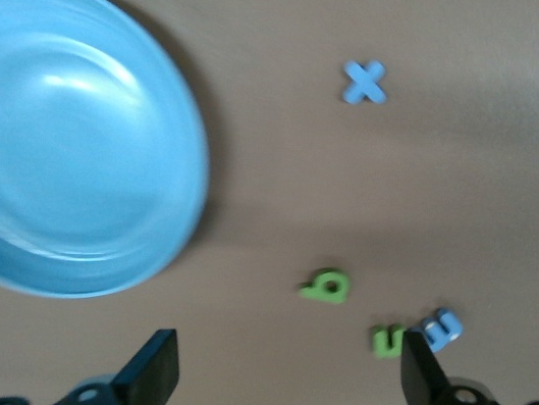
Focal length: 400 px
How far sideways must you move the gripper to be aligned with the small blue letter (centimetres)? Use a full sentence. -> With respect to the gripper tips, the lateral displacement of the small blue letter is 10.7 cm right.
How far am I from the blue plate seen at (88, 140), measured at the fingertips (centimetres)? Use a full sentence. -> The distance separating the blue plate from the fingertips is 19.3 cm.
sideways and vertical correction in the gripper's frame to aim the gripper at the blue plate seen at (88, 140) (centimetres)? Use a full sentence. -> Aligning the claw with the blue plate seen at (88, 140) in the gripper frame takes 13.6 cm left and 9.6 cm up.
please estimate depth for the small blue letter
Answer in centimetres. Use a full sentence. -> The estimated depth of the small blue letter from the camera is 29.8 cm.
